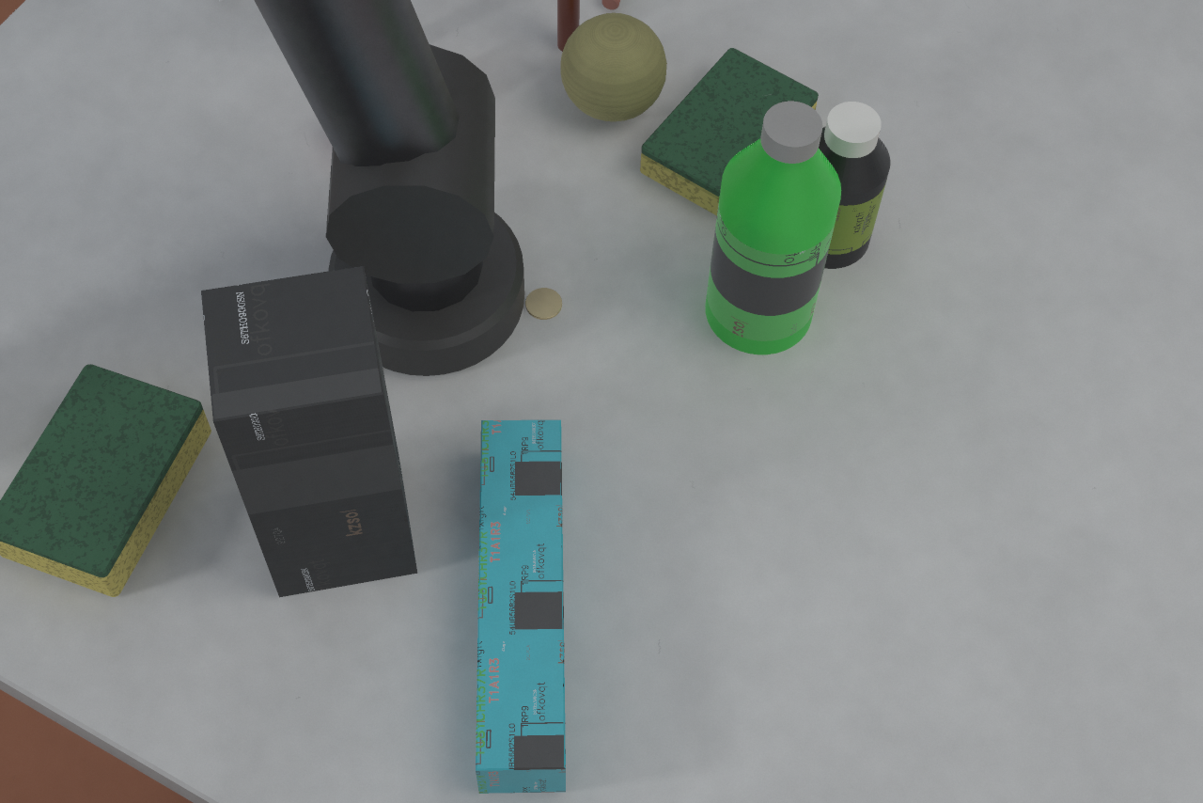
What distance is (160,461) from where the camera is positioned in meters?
0.866

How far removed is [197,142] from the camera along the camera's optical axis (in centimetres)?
101.8

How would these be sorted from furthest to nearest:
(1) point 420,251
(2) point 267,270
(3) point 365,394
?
1. (2) point 267,270
2. (1) point 420,251
3. (3) point 365,394

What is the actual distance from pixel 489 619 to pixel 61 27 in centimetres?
52.6

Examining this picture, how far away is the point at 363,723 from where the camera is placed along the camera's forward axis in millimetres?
827

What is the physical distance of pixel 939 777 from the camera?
0.819 meters

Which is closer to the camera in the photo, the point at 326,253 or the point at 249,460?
the point at 249,460

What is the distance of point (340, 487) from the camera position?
0.771 meters

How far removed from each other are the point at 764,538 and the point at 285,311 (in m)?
0.303

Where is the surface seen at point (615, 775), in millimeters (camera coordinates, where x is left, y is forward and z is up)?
(-7, 816, -188)

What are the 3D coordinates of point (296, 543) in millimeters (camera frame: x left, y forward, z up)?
(153, 812, -72)

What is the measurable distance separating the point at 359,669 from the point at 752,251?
302 mm

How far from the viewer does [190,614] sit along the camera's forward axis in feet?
2.807

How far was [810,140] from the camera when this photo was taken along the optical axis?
2.662ft

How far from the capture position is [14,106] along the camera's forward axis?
1030 mm

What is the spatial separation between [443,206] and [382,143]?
45 mm

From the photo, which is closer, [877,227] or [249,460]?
[249,460]
